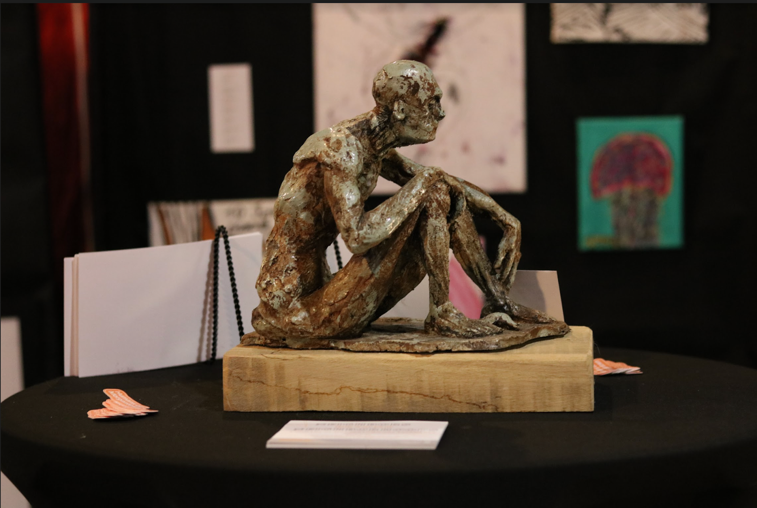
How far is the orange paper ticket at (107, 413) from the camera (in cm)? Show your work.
Opposite edges: (87, 415), (130, 412)
Real size ≈ 11.8 cm
Size in the image = √((130 − 87)² + (415 − 412)²) = 43 px
Focal length ≈ 760 px
Distance = focal length × real size ÷ size in the image = 760 × 11.8 ÷ 43 = 208.6 cm
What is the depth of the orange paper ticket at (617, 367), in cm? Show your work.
Opposite edges: (593, 367), (640, 367)
Real size ≈ 15.7 cm
Size in the image = 640 − 593 = 47 px
Distance = focal length × real size ÷ size in the image = 760 × 15.7 ÷ 47 = 253.9 cm
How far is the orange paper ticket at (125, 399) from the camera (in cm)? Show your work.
Opposite edges: (103, 389), (149, 409)
Real size ≈ 14.7 cm
Size in the image = √((149 − 103)² + (409 − 389)²) = 50 px
Distance = focal length × real size ÷ size in the image = 760 × 14.7 ÷ 50 = 223.4 cm
